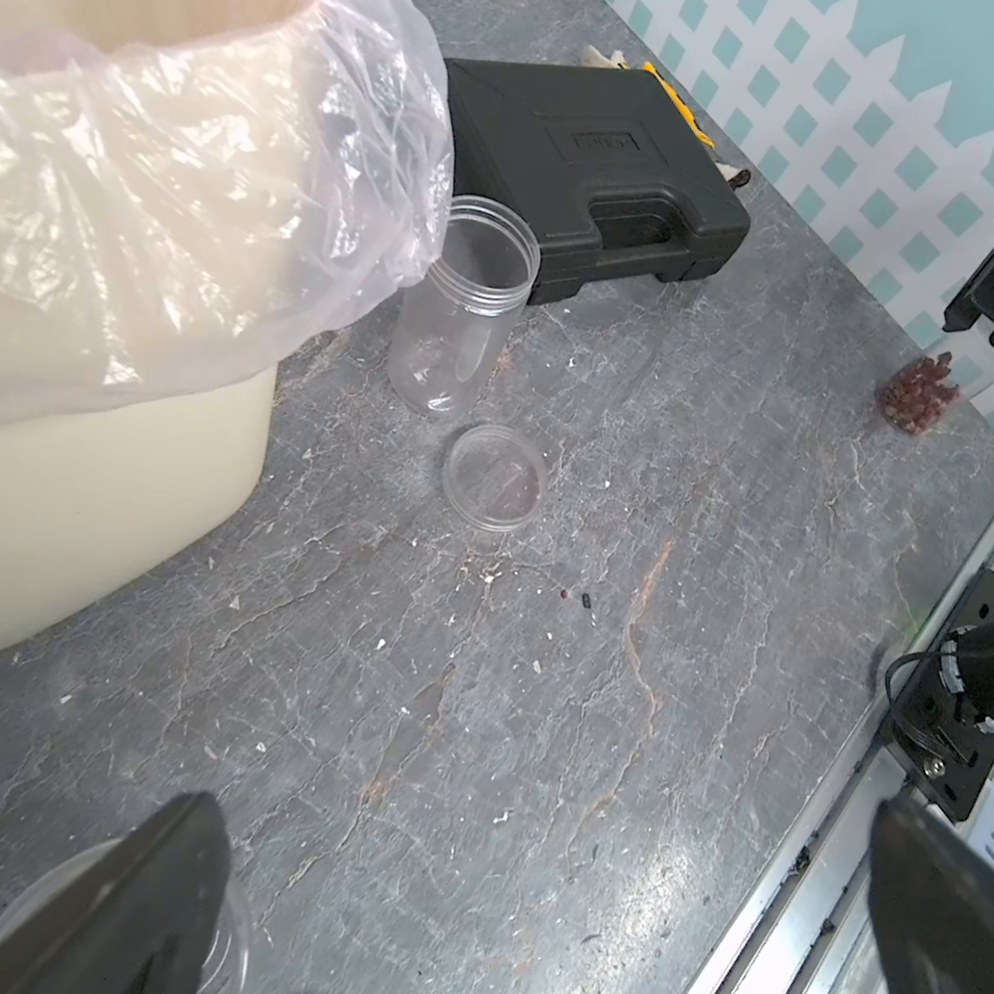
[request] Give the along-axis distance from the fingertip plane to the empty open jar at (468,321).
[reply] About 28.7 centimeters
[request] If the gripper were to line up with the empty open jar at (468,321), would it shift left or right?
[reply] Left
